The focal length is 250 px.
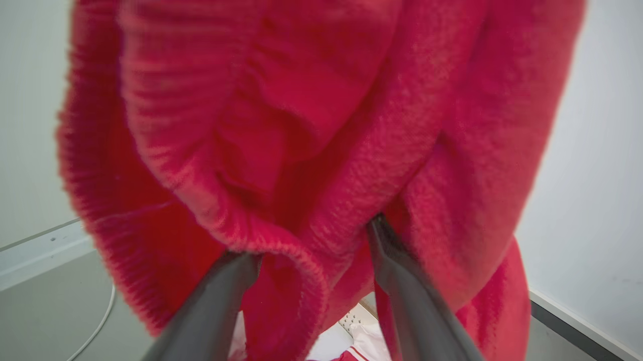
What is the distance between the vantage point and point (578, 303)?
49.8cm

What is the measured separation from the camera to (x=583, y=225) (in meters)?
0.450

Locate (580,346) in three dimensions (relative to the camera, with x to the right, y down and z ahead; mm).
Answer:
(554, 311, 480)

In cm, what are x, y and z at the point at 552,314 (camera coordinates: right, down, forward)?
(54.2, 26.8, 54.3)

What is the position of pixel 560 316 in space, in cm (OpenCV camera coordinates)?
(55.4, 26.9, 53.4)

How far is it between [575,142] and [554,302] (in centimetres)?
36.9

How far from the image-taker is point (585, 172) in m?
0.418

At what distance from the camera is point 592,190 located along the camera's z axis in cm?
42.0

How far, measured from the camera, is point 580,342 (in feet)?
1.607

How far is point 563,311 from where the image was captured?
1.725ft

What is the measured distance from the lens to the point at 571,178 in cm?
43.8

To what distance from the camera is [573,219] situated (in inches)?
18.04

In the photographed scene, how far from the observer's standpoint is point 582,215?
1.456 ft
